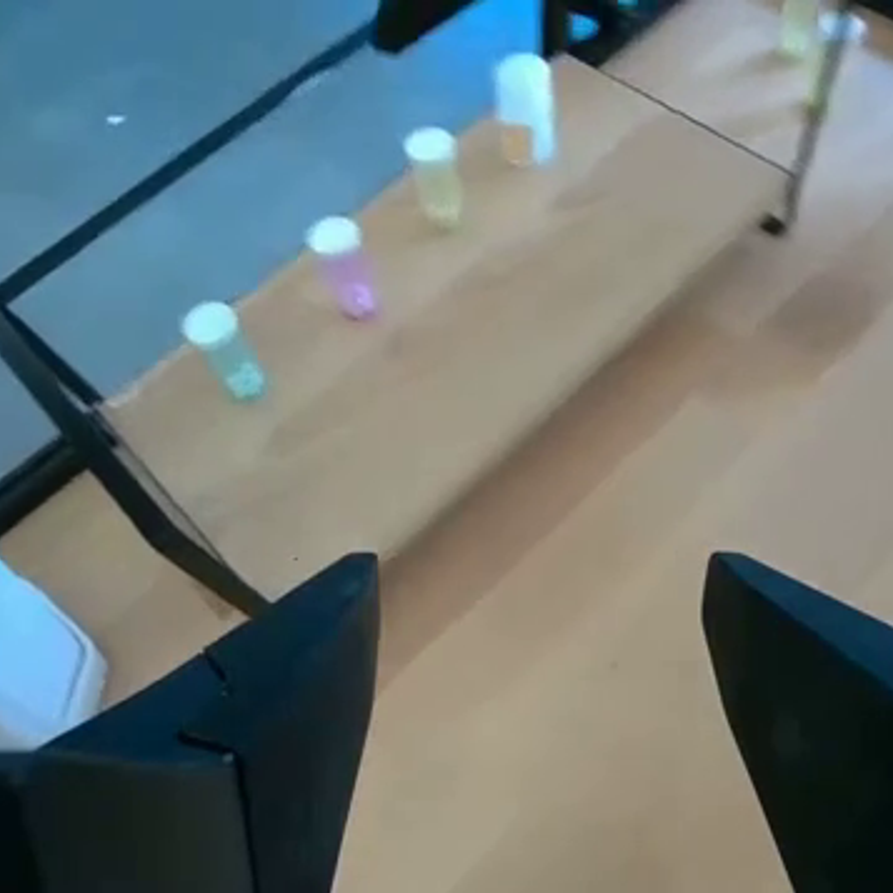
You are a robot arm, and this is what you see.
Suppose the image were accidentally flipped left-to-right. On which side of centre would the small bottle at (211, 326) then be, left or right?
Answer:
right
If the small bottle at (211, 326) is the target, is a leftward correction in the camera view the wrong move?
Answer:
no
